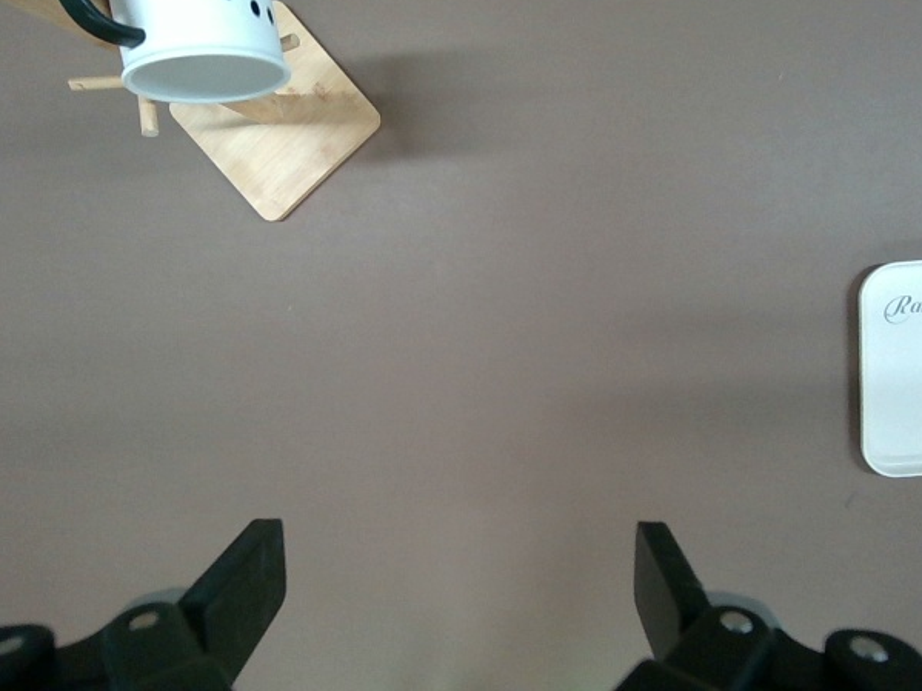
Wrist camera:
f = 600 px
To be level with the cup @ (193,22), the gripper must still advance 6.6 in.
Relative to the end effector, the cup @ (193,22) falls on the left.
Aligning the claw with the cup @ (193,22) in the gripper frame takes 6.0 in left and 8.3 in up.
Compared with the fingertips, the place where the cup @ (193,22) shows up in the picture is higher.
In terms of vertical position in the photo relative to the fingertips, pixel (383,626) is further down.
